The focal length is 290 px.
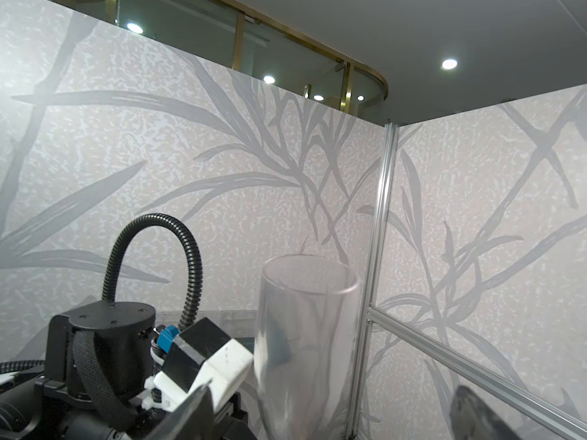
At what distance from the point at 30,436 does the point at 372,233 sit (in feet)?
2.653

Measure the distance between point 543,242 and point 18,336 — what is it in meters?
1.001

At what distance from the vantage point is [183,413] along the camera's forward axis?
8.1 cm

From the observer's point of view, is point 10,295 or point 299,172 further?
point 299,172

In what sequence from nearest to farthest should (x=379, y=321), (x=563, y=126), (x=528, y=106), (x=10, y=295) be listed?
1. (x=563, y=126)
2. (x=528, y=106)
3. (x=10, y=295)
4. (x=379, y=321)

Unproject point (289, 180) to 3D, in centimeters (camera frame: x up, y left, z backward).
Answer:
(9.6, 0.5, -77.3)

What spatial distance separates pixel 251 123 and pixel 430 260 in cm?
56.1

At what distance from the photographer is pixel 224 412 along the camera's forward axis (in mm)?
227

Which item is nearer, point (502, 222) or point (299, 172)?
point (502, 222)

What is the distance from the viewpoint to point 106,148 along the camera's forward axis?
61.6 cm

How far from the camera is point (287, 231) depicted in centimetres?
78.4

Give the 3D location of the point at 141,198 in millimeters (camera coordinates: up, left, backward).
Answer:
(39, 310, -646)

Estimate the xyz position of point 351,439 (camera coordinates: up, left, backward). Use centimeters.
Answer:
(-67.8, -19.2, -90.0)

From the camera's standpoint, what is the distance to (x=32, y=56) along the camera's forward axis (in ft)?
1.852

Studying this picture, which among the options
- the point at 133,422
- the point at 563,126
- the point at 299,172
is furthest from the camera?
the point at 299,172

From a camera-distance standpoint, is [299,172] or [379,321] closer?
[299,172]

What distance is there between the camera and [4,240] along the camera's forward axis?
1.873 feet

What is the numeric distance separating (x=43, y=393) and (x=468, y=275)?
0.716m

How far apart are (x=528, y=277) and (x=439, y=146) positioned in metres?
0.369

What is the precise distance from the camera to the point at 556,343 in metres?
0.463

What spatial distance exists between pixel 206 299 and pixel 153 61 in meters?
0.489

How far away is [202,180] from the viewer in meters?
0.687

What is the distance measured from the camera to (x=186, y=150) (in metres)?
0.670
